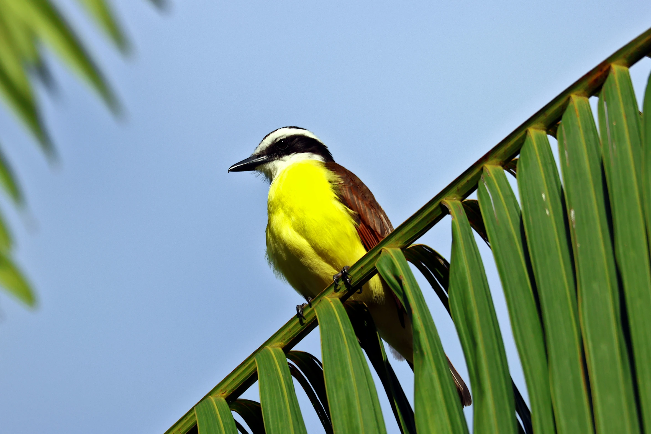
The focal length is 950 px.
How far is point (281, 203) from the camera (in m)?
0.57
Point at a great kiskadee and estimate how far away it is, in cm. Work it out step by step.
Location: (326, 228)
Edge pixels: (265, 136), (465, 404)
Apparent size = sqrt((465 - 265)**2 + (404 - 136)**2) = 334 px
Physical size ~ 20.0 cm
Depth = focal length * physical size / apparent size = 950 * 20.0 / 334 = 56.9 cm
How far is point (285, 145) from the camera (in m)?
0.70
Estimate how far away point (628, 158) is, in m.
0.34
